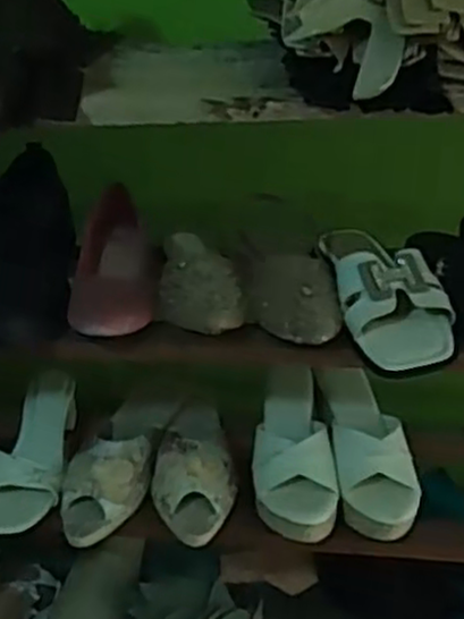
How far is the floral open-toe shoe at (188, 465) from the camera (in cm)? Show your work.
Opposite edges: (211, 403), (184, 544)
Actual size parallel to the image plane: about 15.9 cm
Apparent size = sqrt((211 - 184)^2 + (544 - 403)^2) = 144 px
Focal length: about 820 px
Depth = focal length * actual size / apparent size = 820 * 15.9 / 144 = 90.5 cm
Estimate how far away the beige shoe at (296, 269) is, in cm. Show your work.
Opposite edges: (268, 193), (304, 345)
Actual size parallel to the image plane: about 14.6 cm
Apparent size = sqrt((304 - 268)^2 + (345 - 193)^2) = 156 px
Depth = focal length * actual size / apparent size = 820 * 14.6 / 156 = 76.7 cm
